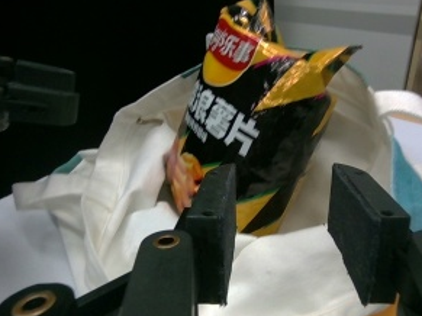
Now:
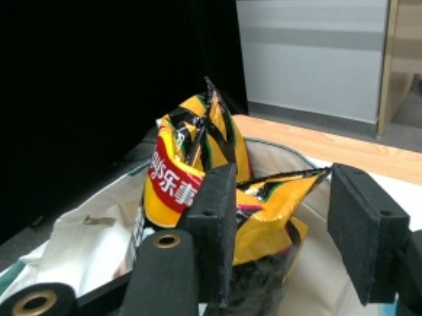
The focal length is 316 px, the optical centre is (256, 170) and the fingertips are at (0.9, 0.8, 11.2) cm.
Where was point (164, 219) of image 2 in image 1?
[222, 78]
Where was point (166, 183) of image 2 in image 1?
[226, 47]
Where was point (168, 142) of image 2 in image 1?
[229, 19]
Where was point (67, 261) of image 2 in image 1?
[120, 154]
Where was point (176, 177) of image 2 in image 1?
[236, 39]
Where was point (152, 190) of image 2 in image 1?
[213, 58]
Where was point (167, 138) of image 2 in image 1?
[227, 17]
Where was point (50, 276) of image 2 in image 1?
[105, 163]
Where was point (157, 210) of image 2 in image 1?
[215, 73]
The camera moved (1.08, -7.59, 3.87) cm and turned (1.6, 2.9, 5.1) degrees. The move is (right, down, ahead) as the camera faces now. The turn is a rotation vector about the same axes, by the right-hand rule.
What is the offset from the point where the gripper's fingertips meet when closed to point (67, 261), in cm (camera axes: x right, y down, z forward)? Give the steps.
In image 1: (120, 154)
Lens distortion: small
Corrected for the turn = (120, 154) rotated by (-1.6, -2.9, -5.1) degrees = (100, 176)
Disparity in y = 176 - 261 = -85 px
Pixels from centre = 176 - 170 = 6 px
Depth = (focal length * move down - pixels from centre * move ahead) / disparity = (316 * (-7.59) - 6 * 3.87) / (-85) = (-2398.44 - 23.22) / (-85) = -2421.66 / (-85) = 28.5 cm
Right of the camera: about -17.3 cm
Down from the camera: about 8.3 cm
Offset = (right, down, depth) - fingertips = (-17.3, 8.3, 28.5) - (0.9, 0.8, 11.2) = (-18.2, 7.5, 17.3) cm
Would the fingertips close on that exact spot? no
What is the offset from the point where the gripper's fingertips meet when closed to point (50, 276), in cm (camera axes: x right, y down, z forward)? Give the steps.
In image 1: (105, 163)
Lens distortion: small
Corrected for the turn = (105, 163) rotated by (-1.6, -2.9, -5.1) degrees = (85, 186)
Disparity in y = 186 - 276 = -90 px
Pixels from centre = 186 - 170 = 16 px
Depth = (focal length * move down - pixels from centre * move ahead) / disparity = (316 * (-7.59) - 16 * 3.87) / (-90) = (-2398.44 - 61.92) / (-90) = -2460.36 / (-90) = 27.3 cm
Right of the camera: about -18.1 cm
Down from the camera: about 9.3 cm
Offset = (right, down, depth) - fingertips = (-18.1, 9.3, 27.3) - (0.9, 0.8, 11.2) = (-19.0, 8.5, 16.1) cm
Would the fingertips close on that exact spot? no
